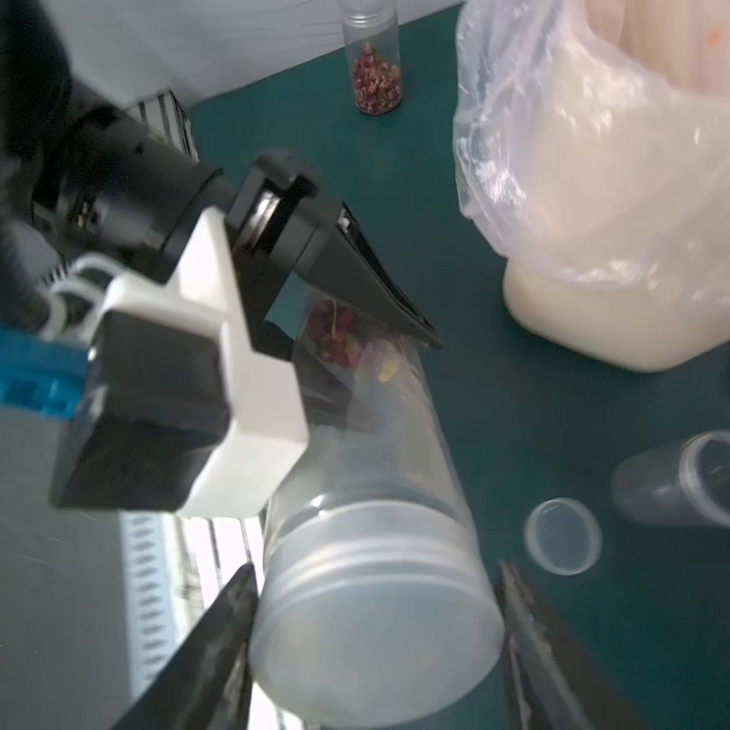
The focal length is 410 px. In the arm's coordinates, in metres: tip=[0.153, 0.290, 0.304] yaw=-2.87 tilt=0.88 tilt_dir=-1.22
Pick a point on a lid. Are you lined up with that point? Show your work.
Lid: pixel (373, 632)
Where the gripper would land if lowered vertically: (373, 588)
Offset right in the picture ≈ 0.001 m
Offset up in the picture ≈ -0.007 m
Picture right, in the arm's axes = (cos(yaw), sin(yaw)) = (cos(-2.87), sin(-2.87)) = (-0.963, -0.268)
Picture up, in the arm's axes = (-sin(yaw), cos(yaw)) = (0.268, -0.963)
Move = offset right × picture right + offset up × picture up = 0.001 × (-0.963, -0.268) + (-0.007) × (0.268, -0.963) = (-0.003, 0.006) m
Target = tip + move = (0.153, 0.290) + (-0.003, 0.006) = (0.150, 0.296) m
Length of the move = √((-0.003)² + 0.006²) = 0.007 m
Lined up (within 0.02 m)? 0.007 < 0.02, so yes
